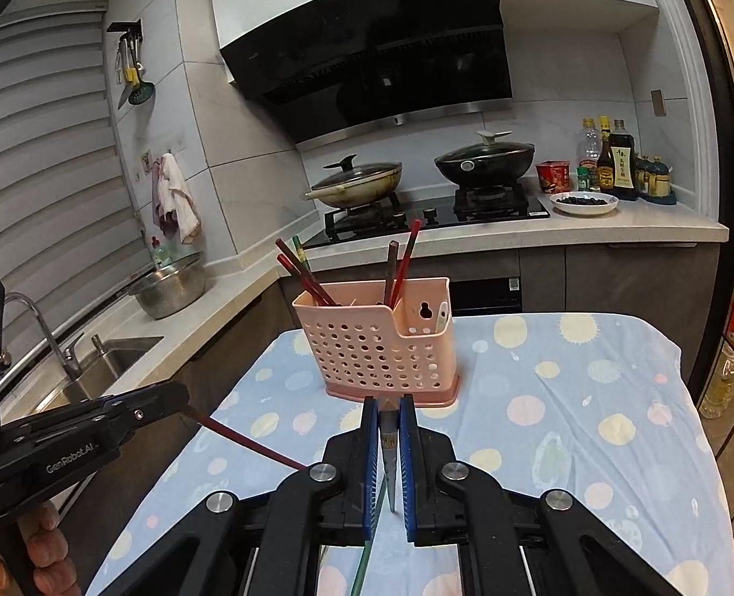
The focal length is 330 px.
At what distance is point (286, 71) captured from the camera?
910 mm

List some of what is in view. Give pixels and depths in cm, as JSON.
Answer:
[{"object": "dark chopstick", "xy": [389, 448], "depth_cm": 11.5}]

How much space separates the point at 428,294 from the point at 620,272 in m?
0.629

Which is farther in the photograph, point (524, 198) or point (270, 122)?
point (270, 122)

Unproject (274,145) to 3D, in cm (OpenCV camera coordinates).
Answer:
(-37.4, -61.6, 121.4)

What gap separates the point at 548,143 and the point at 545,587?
1.370 meters

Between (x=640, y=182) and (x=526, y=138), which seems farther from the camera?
(x=526, y=138)

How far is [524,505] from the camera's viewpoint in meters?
0.064

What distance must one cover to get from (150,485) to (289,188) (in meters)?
1.157

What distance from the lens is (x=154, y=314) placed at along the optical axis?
84.0 centimetres

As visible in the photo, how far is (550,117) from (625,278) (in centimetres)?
72.6

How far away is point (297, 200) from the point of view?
135.1cm

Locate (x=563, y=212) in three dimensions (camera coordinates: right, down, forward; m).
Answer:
(0.525, -0.243, 0.777)

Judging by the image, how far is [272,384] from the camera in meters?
0.516

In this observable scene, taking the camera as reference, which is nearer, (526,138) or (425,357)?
(425,357)

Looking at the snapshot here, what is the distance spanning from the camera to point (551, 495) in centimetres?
5.9

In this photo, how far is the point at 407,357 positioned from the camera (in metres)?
0.369

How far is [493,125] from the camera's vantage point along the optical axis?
109.5 cm
